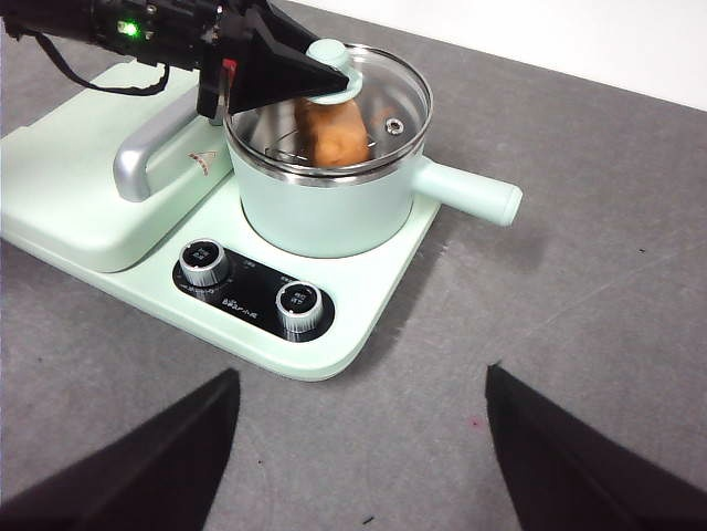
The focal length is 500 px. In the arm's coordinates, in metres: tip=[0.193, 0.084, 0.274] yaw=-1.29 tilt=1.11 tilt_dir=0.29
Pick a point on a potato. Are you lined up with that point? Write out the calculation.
Potato: at (331, 132)
Spot straight below the gripper: below the image
Error right in the image ≈ -0.027 m
Error up in the image ≈ 0.265 m
Image right, in the arm's axes = (cos(yaw), sin(yaw)) = (cos(-1.29), sin(-1.29)) = (0.277, -0.961)
Image up, in the arm's axes = (-sin(yaw), cos(yaw)) = (0.961, 0.277)
Move = error right × image right + error up × image up = -0.027 × (0.277, -0.961) + 0.265 × (0.961, 0.277) = (0.247, 0.099) m
Goal = tip + move = (0.193, 0.084) + (0.247, 0.099) = (0.440, 0.183) m
Length of the move = √(0.247² + 0.099²) = 0.266 m
Lined up (within 0.02 m)? 0.266 ≥ 0.02, so no
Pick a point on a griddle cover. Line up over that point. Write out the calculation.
Griddle cover: at (83, 166)
Spot straight below the gripper: below the image
Error right in the image ≈ -0.232 m
Error up in the image ≈ 0.272 m
Image right, in the arm's axes = (cos(yaw), sin(yaw)) = (cos(-1.29), sin(-1.29)) = (0.277, -0.961)
Image up, in the arm's axes = (-sin(yaw), cos(yaw)) = (0.961, 0.277)
Move = error right × image right + error up × image up = -0.232 × (0.277, -0.961) + 0.272 × (0.961, 0.277) = (0.197, 0.298) m
Goal = tip + move = (0.193, 0.084) + (0.197, 0.298) = (0.390, 0.382) m
Length of the move = √(0.197² + 0.298²) = 0.357 m
Lined up before the move (within 0.02 m)? 0.357 ≥ 0.02, so no
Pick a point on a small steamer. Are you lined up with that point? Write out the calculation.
Small steamer: at (327, 188)
Spot straight below the gripper: below the image
Error right in the image ≈ -0.028 m
Error up in the image ≈ 0.208 m
Image right, in the arm's axes = (cos(yaw), sin(yaw)) = (cos(-1.29), sin(-1.29)) = (0.277, -0.961)
Image up, in the arm's axes = (-sin(yaw), cos(yaw)) = (0.961, 0.277)
Move = error right × image right + error up × image up = -0.028 × (0.277, -0.961) + 0.208 × (0.961, 0.277) = (0.192, 0.085) m
Goal = tip + move = (0.193, 0.084) + (0.192, 0.085) = (0.385, 0.169) m
Length of the move = √(0.192² + 0.085²) = 0.210 m
Lined up (within 0.02 m)? 0.210 ≥ 0.02, so no
